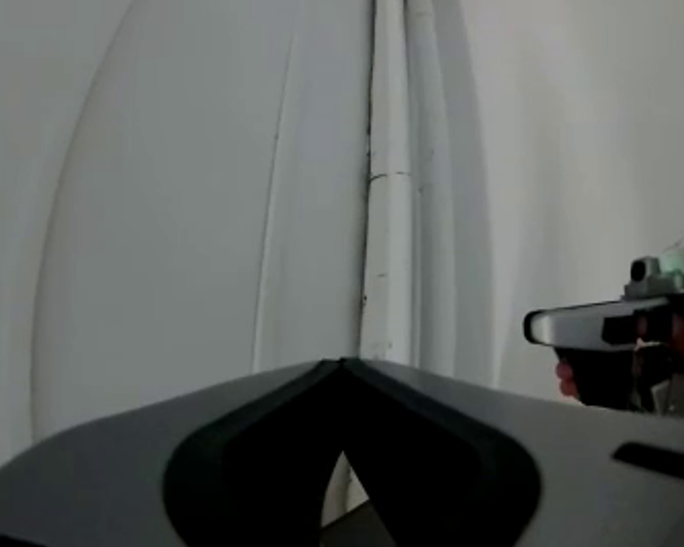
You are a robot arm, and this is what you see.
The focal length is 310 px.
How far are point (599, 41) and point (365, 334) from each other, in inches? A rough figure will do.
Straight line: 48 inches.

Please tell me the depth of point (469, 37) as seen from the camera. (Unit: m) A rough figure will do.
Somewhere near 0.96 metres.

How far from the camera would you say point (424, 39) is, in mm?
The depth is 815 millimetres.

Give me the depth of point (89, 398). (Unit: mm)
Around 277 millimetres.

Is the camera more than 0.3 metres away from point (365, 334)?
Yep.

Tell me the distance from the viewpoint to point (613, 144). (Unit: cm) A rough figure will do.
Estimated at 71 centimetres.

